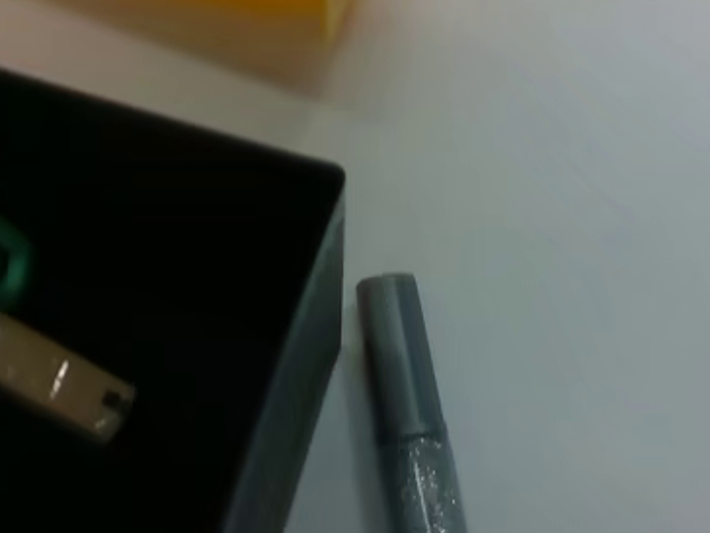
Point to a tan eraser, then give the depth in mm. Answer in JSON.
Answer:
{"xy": [45, 373], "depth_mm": 213}

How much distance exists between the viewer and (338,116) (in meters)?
0.253

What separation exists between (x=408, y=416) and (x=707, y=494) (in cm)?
5.8

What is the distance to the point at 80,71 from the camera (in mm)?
256

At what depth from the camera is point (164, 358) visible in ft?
0.782

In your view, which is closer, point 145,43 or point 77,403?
point 77,403

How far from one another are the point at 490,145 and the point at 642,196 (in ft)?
0.105

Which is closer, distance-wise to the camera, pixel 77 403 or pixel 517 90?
pixel 77 403

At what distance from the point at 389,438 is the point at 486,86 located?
0.260ft

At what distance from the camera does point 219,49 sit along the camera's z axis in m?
0.258

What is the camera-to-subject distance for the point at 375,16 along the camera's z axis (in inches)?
10.22

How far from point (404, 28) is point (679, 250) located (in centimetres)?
7.3

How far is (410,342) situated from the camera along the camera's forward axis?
231mm

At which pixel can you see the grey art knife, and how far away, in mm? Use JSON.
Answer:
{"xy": [424, 481], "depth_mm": 226}

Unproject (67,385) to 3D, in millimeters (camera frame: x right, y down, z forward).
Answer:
(-52, 22, 214)

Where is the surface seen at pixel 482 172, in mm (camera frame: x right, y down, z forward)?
(26, -20, 251)

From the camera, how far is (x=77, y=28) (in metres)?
0.259

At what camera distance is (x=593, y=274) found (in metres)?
0.245

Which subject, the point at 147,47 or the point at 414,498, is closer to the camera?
the point at 414,498

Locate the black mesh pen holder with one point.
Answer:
(260, 530)
